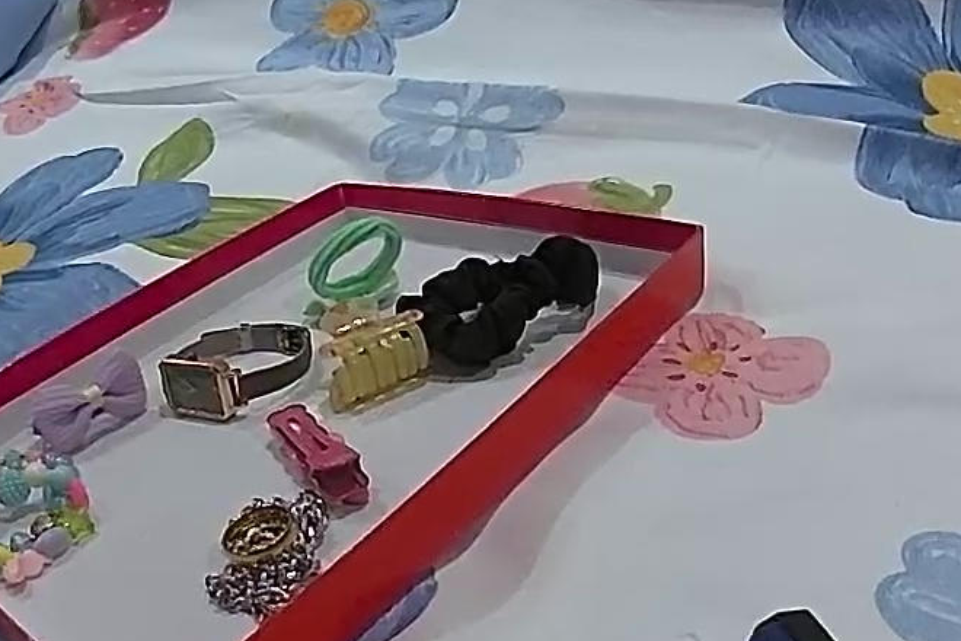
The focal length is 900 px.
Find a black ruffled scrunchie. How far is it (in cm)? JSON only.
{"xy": [510, 302], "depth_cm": 33.1}
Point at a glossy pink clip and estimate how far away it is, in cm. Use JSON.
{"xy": [321, 458], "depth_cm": 28.4}
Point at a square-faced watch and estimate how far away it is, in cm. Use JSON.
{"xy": [233, 375], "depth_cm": 33.9}
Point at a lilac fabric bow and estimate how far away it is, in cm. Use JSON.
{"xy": [92, 399], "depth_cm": 34.5}
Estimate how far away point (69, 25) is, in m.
0.768
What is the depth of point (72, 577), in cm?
27.6
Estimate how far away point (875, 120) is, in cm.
43.0
